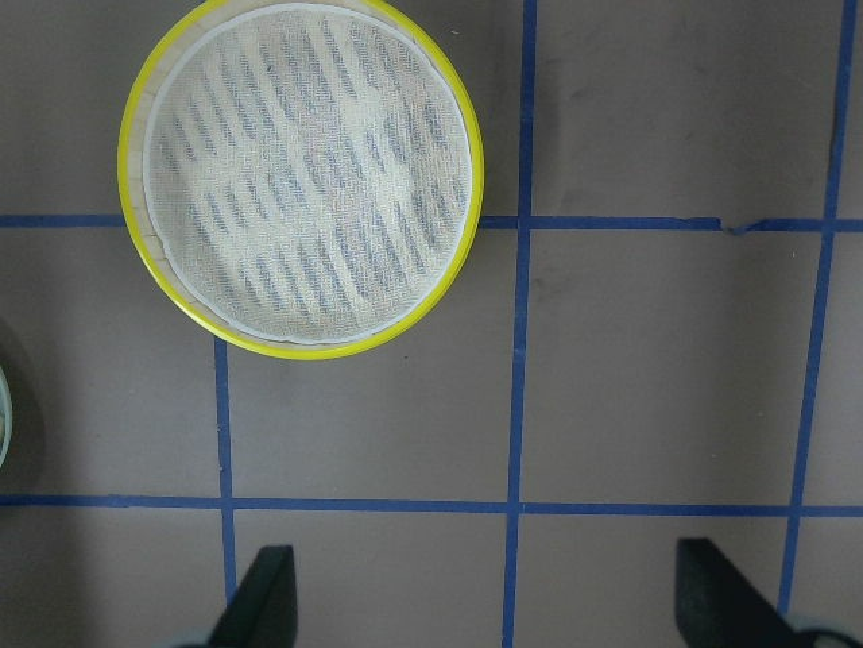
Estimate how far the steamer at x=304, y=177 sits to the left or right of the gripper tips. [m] left: 0.097 m
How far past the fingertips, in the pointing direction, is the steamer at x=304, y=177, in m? 0.260 m
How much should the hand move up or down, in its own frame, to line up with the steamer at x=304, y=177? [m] up: 0.124 m
